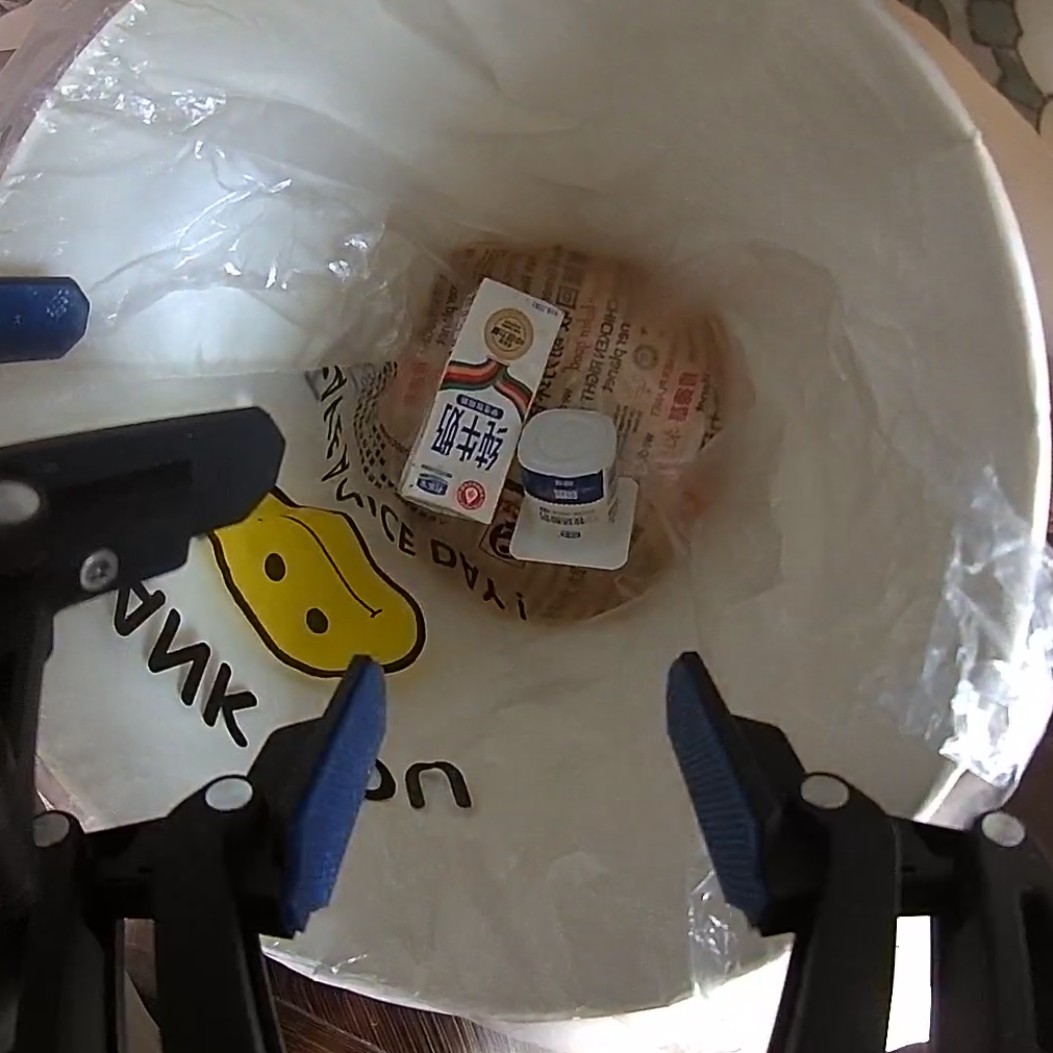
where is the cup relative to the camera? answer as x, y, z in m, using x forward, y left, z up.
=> (0.322, -0.023, 0.016)
